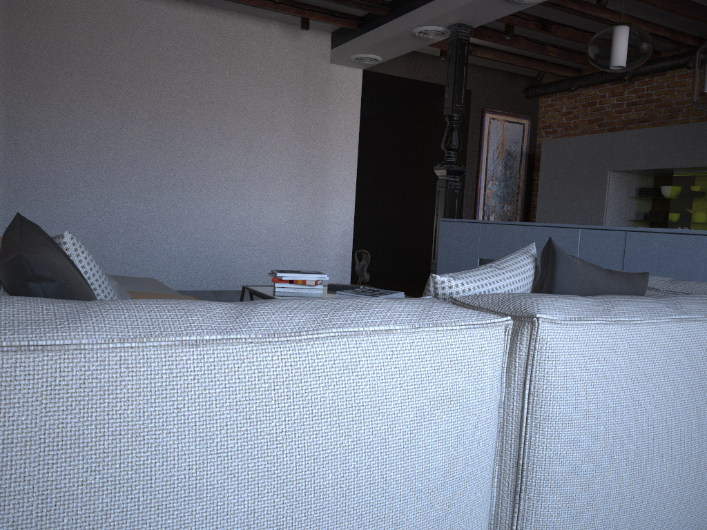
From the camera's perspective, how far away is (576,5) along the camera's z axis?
5.08 metres

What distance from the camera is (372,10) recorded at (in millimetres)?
5340

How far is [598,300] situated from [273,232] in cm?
522

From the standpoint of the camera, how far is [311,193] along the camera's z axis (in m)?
6.53

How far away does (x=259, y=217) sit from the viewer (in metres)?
6.28

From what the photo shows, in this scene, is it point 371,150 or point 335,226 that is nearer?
point 335,226

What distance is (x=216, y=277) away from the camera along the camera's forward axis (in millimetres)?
6125

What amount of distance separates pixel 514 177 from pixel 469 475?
7.13 meters

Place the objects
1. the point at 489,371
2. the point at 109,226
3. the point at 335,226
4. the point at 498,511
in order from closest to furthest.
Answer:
the point at 489,371, the point at 498,511, the point at 109,226, the point at 335,226

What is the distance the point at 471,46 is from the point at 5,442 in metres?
6.55

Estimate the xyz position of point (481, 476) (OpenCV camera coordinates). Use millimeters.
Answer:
(224, 364, 1073)

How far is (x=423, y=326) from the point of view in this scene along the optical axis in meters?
1.01

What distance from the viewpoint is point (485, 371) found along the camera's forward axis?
1.06 m

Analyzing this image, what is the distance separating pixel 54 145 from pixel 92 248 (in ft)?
3.11

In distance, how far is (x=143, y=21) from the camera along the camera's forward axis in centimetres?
556

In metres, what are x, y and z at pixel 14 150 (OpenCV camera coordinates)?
(-2.87, -1.01, 5.18)

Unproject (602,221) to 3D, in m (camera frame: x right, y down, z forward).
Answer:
(2.51, -0.48, 6.19)

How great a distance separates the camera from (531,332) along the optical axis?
1121 mm

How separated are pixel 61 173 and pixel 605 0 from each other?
468 centimetres

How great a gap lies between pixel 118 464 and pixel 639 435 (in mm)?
986

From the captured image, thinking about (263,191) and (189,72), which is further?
(263,191)

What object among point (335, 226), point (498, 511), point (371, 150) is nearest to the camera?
point (498, 511)

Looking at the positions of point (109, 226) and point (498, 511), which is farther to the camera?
point (109, 226)
